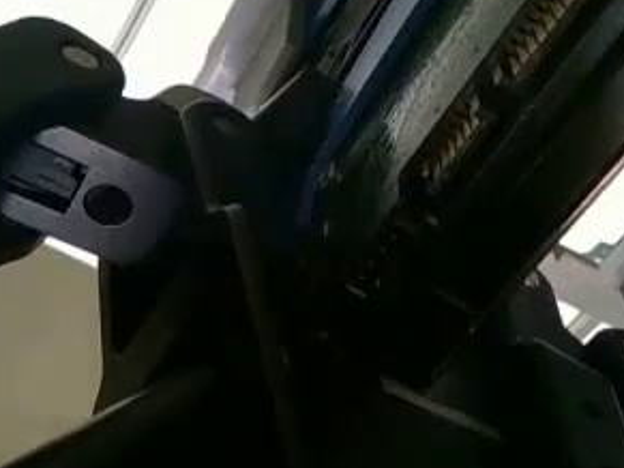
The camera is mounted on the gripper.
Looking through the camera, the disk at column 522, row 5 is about 9.3 centimeters away.
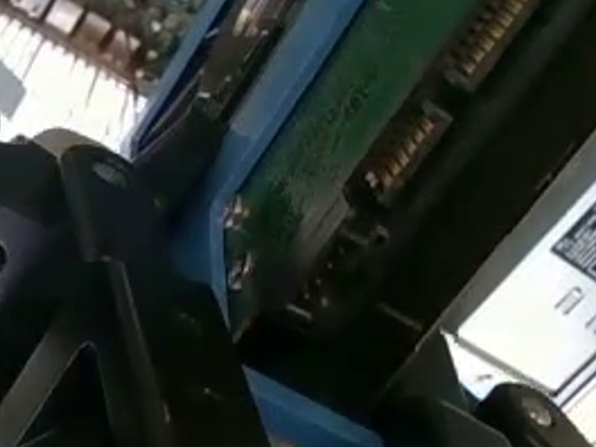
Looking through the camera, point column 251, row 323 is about 11.7 centimeters away.
